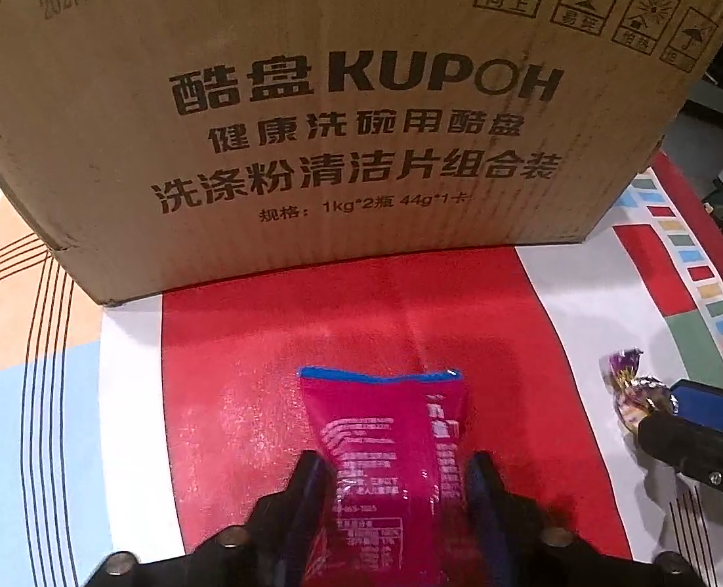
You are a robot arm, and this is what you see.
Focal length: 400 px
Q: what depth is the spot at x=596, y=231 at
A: Approximately 7.4 in.
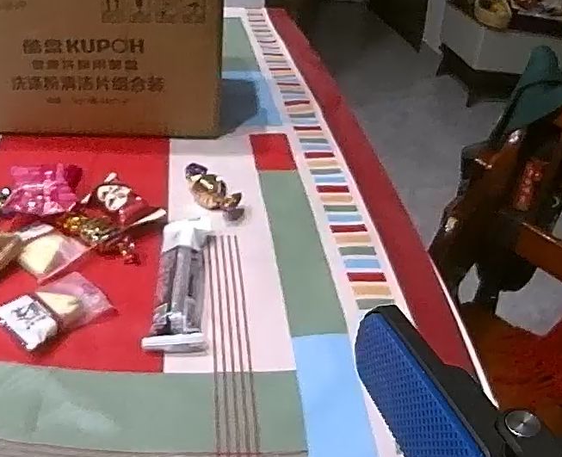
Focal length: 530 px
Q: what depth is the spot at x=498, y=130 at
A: Approximately 23.3 in.
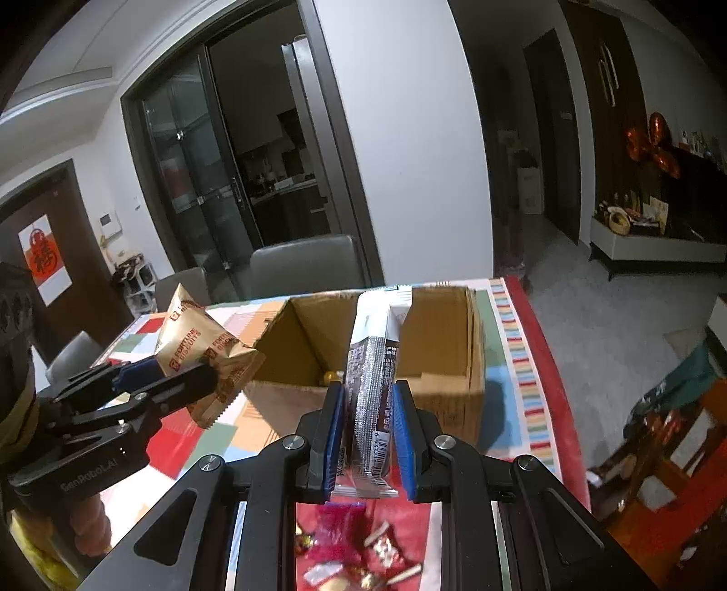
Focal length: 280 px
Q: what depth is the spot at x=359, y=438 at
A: Approximately 4.2 in.
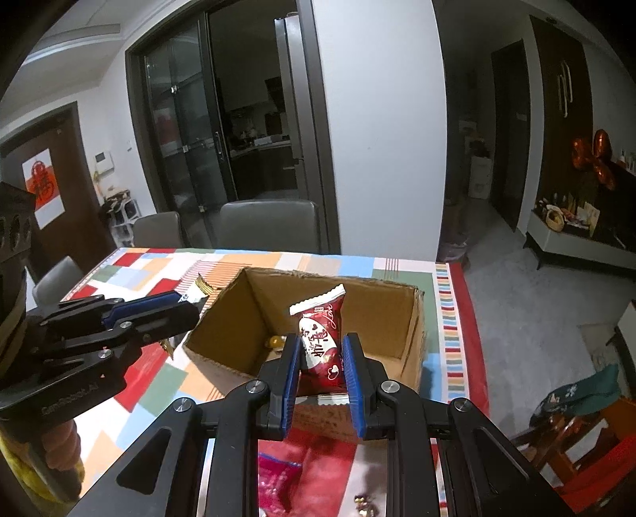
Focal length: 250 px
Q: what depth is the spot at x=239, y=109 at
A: Approximately 116.2 in.
